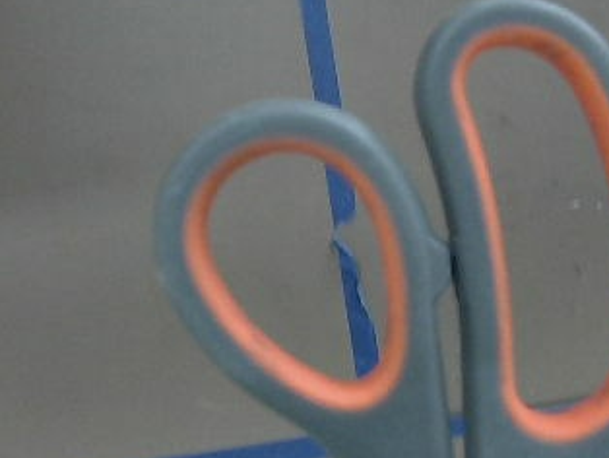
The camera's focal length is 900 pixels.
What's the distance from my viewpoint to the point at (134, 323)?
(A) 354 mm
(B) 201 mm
(A)

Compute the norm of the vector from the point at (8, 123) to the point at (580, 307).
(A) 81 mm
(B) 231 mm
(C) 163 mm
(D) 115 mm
(B)

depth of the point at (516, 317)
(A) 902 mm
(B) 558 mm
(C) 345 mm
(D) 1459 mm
(C)

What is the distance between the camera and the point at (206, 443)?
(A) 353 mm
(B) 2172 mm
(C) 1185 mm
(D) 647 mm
(A)

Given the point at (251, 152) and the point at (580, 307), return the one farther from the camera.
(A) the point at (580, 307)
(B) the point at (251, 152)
(A)

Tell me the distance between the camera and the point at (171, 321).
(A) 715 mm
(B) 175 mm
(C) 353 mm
(C)

